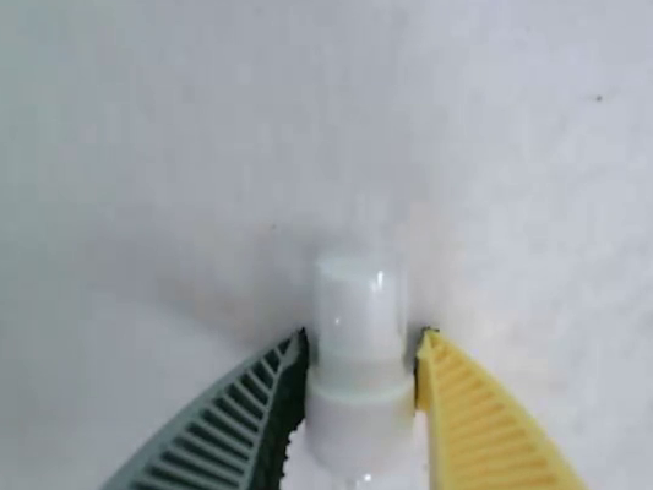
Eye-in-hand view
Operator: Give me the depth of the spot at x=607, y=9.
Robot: about 11.6 cm
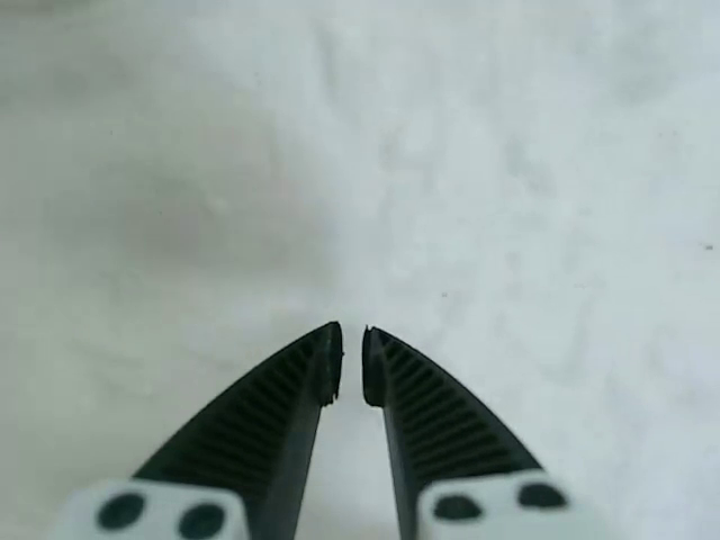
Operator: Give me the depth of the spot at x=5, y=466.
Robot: about 18.2 cm
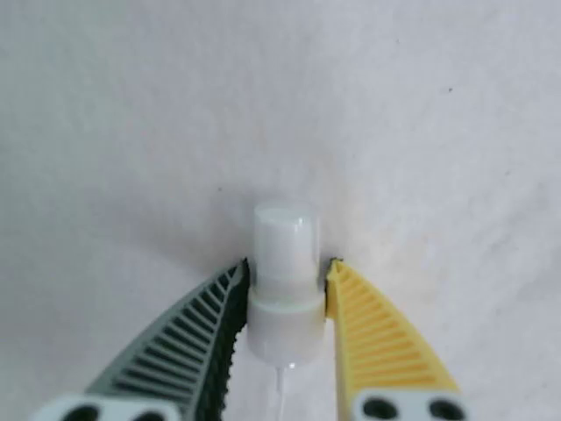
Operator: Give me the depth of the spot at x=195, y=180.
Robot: about 13.4 cm
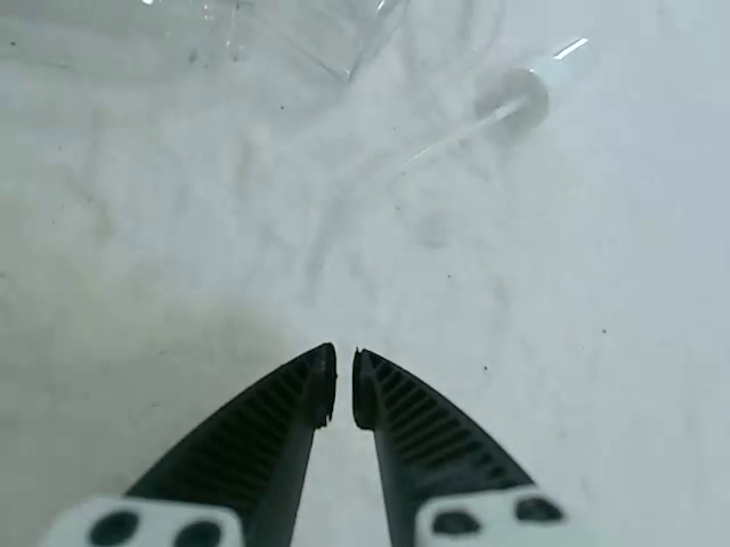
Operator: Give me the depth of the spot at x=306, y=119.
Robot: about 18.0 cm
